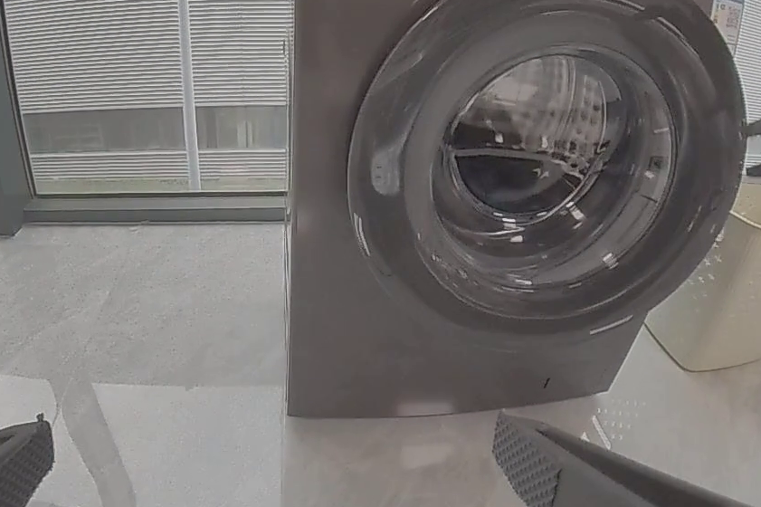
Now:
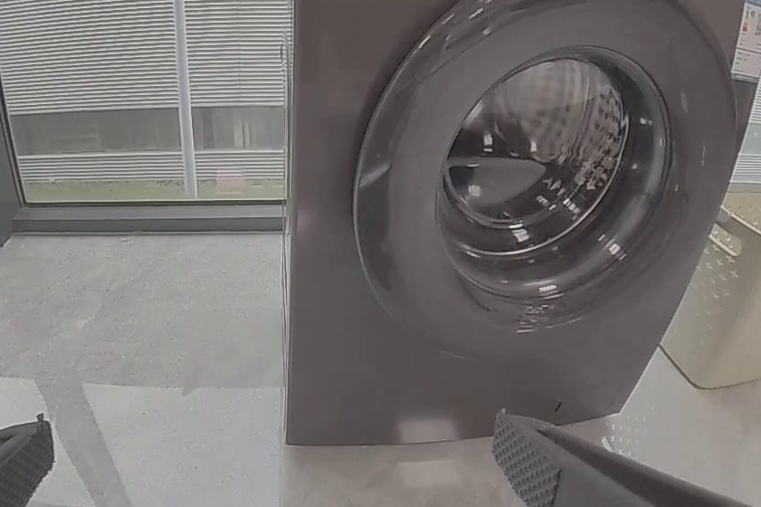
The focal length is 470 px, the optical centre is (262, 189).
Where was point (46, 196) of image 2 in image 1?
[56, 188]
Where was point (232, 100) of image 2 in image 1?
[235, 99]
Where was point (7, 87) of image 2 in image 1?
[18, 83]
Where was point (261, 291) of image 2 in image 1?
[264, 277]
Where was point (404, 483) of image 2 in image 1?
[402, 464]
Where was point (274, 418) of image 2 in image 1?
[276, 395]
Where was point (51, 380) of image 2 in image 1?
[60, 360]
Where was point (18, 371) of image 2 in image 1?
[24, 360]
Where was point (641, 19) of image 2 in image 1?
[616, 15]
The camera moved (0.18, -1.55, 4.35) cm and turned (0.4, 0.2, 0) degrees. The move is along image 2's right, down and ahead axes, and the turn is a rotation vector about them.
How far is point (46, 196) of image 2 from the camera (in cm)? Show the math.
In image 1: (56, 188)
Lens distortion: too large to triangulate
Estimated depth ~ 133.1 cm
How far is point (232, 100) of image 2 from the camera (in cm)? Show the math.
In image 1: (235, 99)
Lens distortion: small
With the camera's turn undone = (235, 99) rotated by (-0.4, -0.2, 0) degrees = (233, 102)
Shift in y = 102 - 100 = 2 px, too small to triangulate
Estimated depth ~ 121.5 cm
